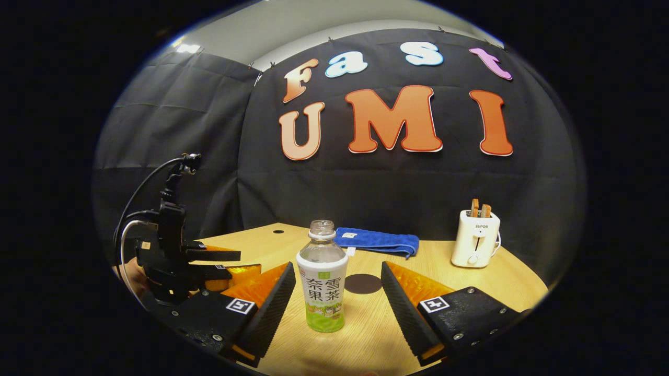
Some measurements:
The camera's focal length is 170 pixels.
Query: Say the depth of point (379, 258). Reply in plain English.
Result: Along the camera's viewing axis, point (379, 258) is 44.5 centimeters out.
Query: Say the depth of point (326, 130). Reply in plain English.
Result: Along the camera's viewing axis, point (326, 130) is 65.9 centimeters out.
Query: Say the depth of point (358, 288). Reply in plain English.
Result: Along the camera's viewing axis, point (358, 288) is 29.2 centimeters out.
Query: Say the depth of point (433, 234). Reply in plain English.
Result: Along the camera's viewing axis, point (433, 234) is 52.4 centimeters out.
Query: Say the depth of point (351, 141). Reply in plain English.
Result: Along the camera's viewing axis, point (351, 141) is 61.2 centimeters out.
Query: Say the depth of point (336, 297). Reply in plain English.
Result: Along the camera's viewing axis, point (336, 297) is 14.9 centimeters out.
